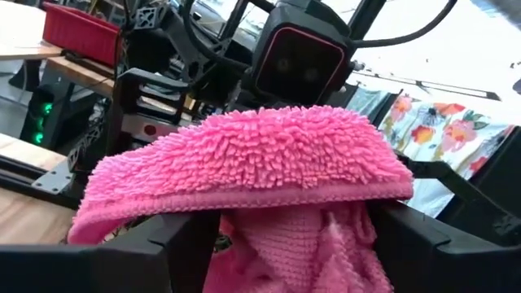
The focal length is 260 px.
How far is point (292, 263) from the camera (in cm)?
7.9
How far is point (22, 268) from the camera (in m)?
0.034
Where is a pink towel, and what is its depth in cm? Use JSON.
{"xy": [288, 165], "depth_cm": 7.6}
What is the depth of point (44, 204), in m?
0.534
